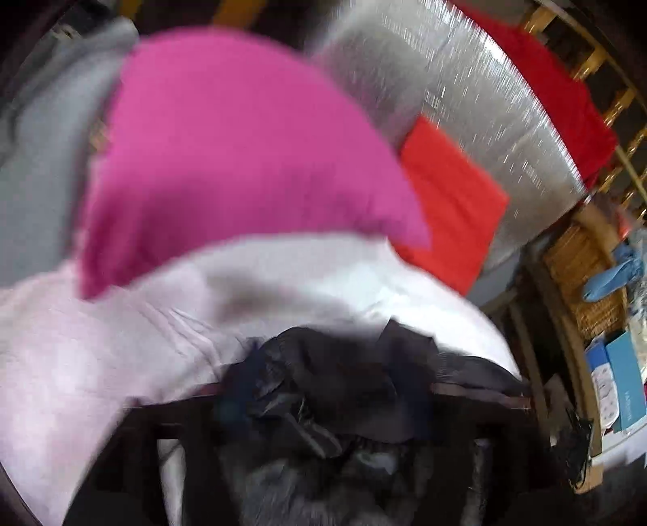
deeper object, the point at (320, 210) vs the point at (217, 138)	The point at (320, 210)
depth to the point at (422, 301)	16.8 inches
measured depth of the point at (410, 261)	20.8 inches
